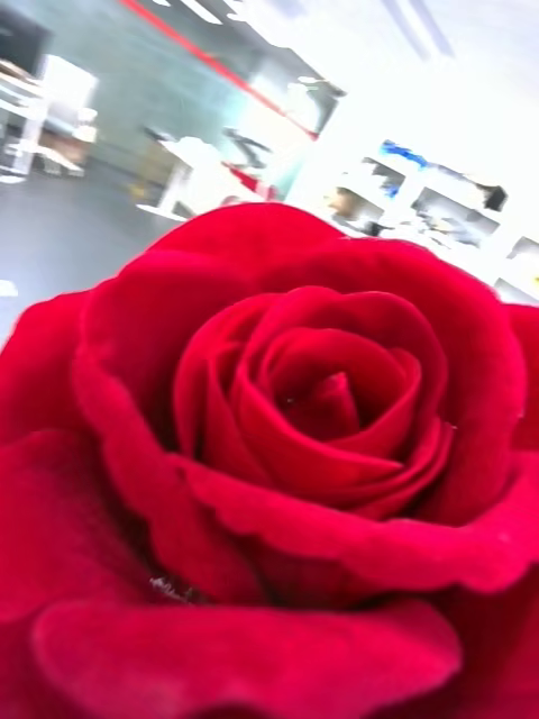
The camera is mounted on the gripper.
- Check which of point (16, 199) and point (29, 261) is farther from the camera. Reply in plain English.
- Point (16, 199) lies farther out.
- How far back from the lens is point (16, 283)? Reply in plain English.
- Roughly 255 cm.
- Estimate the real-world distance between point (16, 283) and point (303, 23). Reply in plain English.
- Approximately 444 cm.
- Is point (99, 157) farther from the camera than point (145, 235)? (Y/N)
- Y.
- distance from camera to point (383, 160)? Reply in plain English.
- 584 cm or so.
- How far into the scene is point (303, 23), counting from the camera? Reply in plain English.
- Its depth is about 485 cm.
